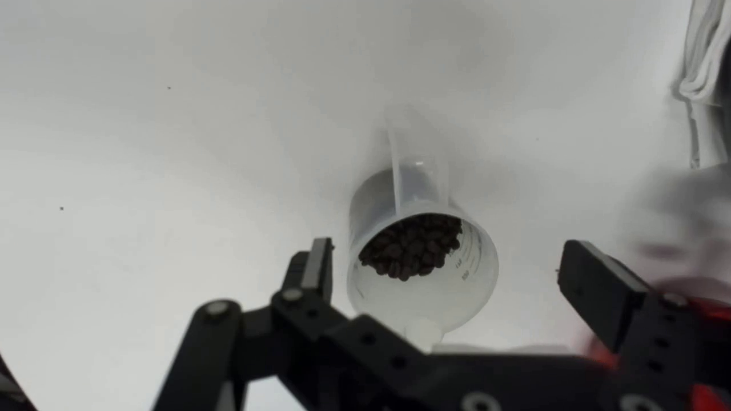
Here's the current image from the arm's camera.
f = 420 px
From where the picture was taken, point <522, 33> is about 25 cm away.
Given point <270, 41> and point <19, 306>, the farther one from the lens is point <19, 306>.
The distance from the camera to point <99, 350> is 33 cm.
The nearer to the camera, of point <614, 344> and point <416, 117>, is point <614, 344>.
